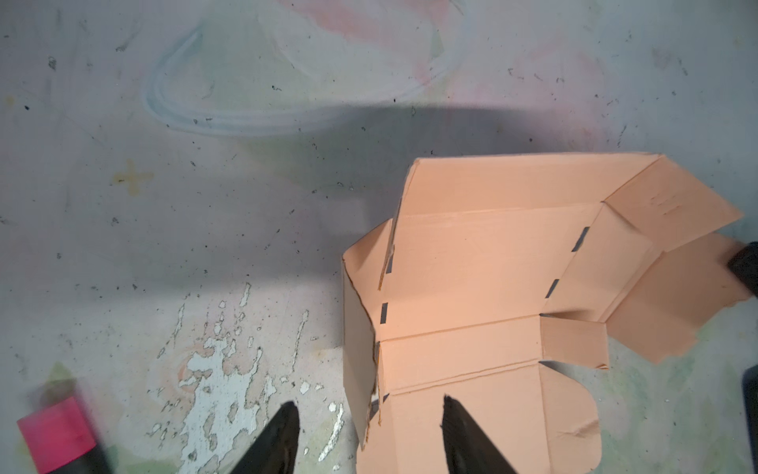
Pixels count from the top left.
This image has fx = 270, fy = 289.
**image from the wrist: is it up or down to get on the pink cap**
Down.

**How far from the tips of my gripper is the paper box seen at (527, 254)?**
Approximately 152 mm.

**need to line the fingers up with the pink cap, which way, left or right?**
Left, as far as I can tell.

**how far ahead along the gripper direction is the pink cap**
Around 34 mm to go.

